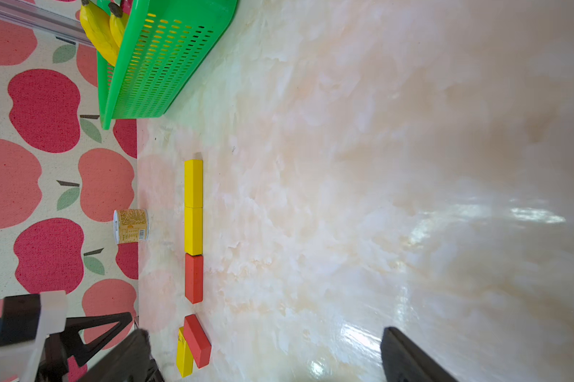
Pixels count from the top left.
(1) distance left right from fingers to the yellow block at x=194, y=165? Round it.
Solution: 9 centimeters left
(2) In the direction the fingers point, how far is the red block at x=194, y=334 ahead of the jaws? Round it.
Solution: Approximately 16 centimeters
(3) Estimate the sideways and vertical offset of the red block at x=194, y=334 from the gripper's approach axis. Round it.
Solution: 9 centimeters left, 20 centimeters down
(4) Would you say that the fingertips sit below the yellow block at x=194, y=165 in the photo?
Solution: Yes
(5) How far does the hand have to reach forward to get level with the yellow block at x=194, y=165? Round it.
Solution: Approximately 25 centimeters
